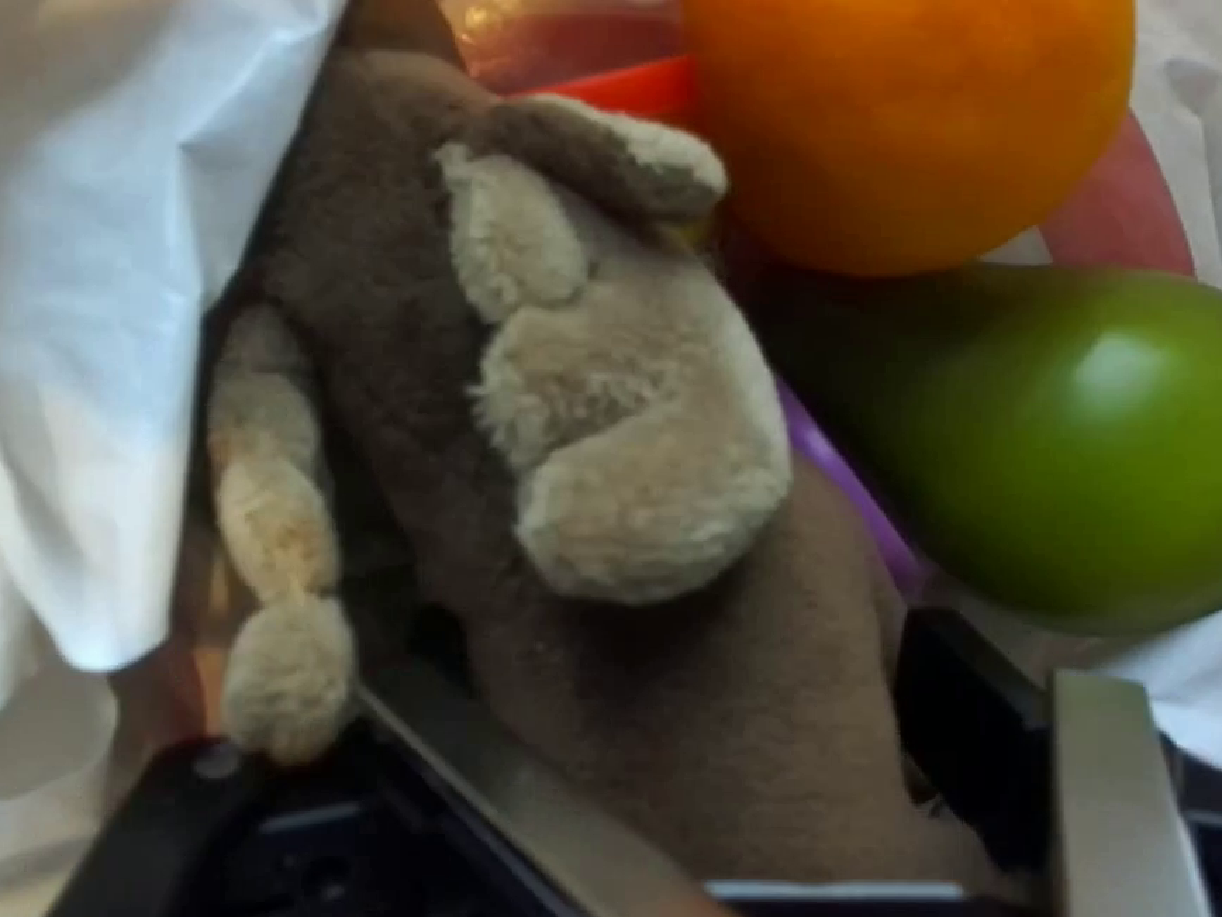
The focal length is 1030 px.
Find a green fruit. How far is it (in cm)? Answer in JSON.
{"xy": [1069, 413], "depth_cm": 16.4}
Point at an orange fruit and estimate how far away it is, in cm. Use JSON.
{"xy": [912, 117], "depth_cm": 13.7}
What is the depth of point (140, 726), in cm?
14.2
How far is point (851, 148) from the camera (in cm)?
14.4
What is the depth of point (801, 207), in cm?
15.8
